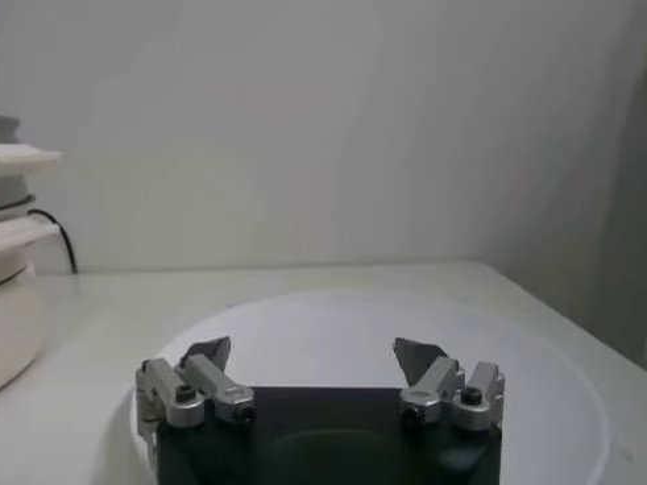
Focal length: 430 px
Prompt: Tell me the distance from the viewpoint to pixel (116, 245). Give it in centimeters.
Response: Maybe 64.9 cm.

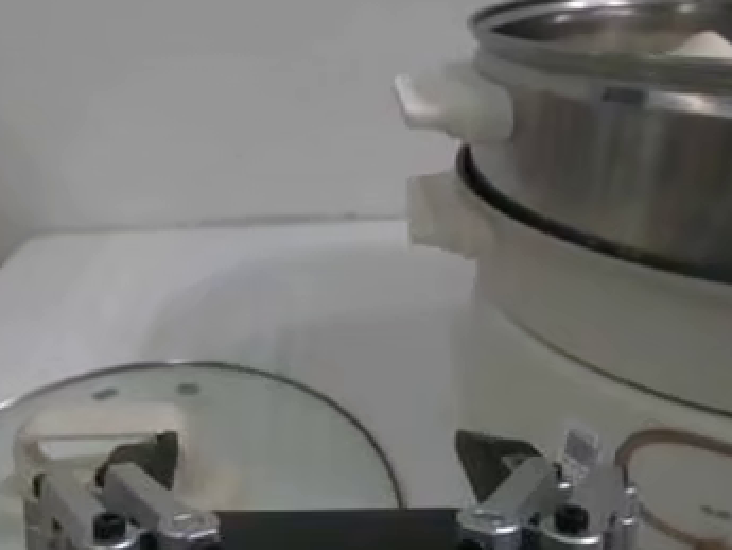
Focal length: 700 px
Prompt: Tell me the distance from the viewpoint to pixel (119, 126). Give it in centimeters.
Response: Maybe 64.8 cm.

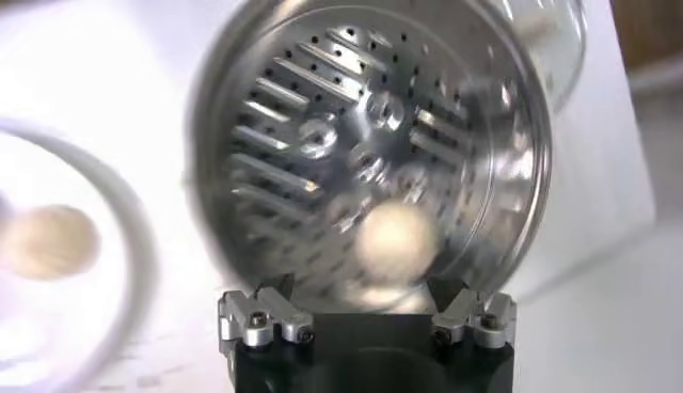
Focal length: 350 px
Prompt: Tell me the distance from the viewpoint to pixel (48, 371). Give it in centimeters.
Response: Maybe 42.1 cm.

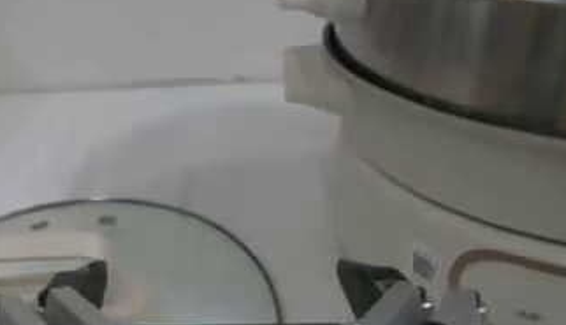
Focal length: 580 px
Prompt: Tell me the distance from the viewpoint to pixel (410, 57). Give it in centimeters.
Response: Maybe 29.1 cm.

